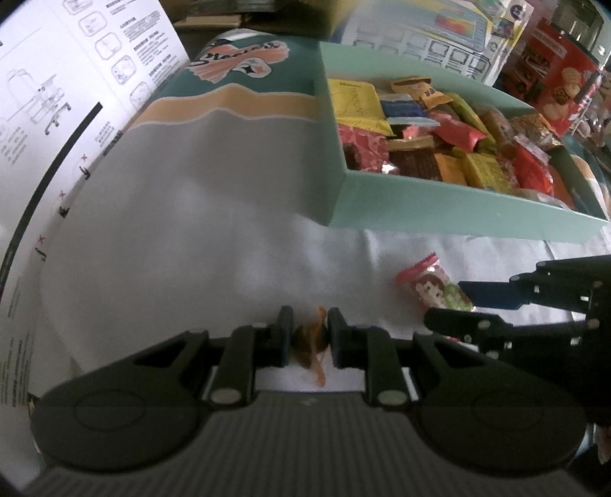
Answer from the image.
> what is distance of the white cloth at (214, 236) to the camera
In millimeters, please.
That's 194 millimeters.
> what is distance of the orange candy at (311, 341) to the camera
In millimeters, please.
That's 141 millimeters.
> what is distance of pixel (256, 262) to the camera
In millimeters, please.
That's 188 millimeters.
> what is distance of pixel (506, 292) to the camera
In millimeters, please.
That's 153 millimeters.
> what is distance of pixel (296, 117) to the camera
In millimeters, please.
That's 278 millimeters.
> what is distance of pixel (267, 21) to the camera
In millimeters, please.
That's 433 millimeters.
